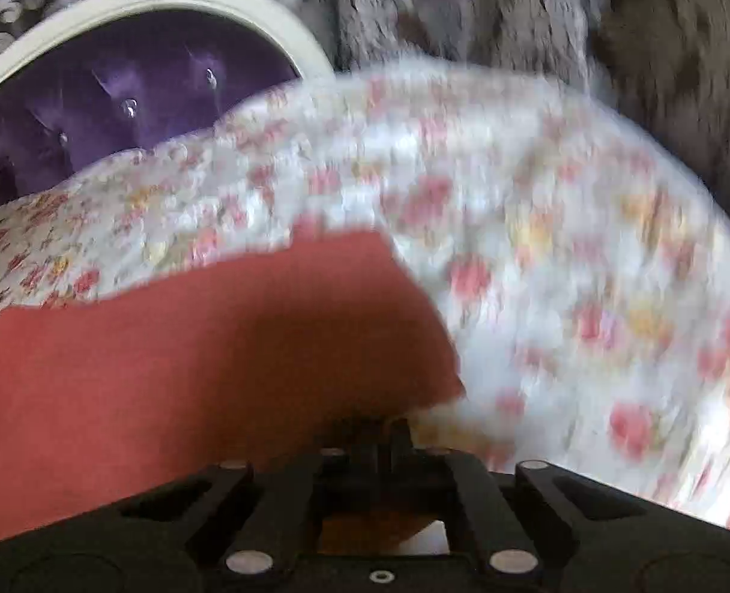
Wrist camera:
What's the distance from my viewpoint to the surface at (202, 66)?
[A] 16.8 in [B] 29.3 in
A
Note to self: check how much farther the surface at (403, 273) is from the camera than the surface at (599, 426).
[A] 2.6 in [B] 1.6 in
A
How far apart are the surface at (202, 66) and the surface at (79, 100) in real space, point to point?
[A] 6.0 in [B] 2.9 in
A
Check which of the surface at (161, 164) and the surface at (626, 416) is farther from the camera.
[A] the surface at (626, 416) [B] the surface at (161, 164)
B
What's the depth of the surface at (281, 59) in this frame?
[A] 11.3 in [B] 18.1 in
B
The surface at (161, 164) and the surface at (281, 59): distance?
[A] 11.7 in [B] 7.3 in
B
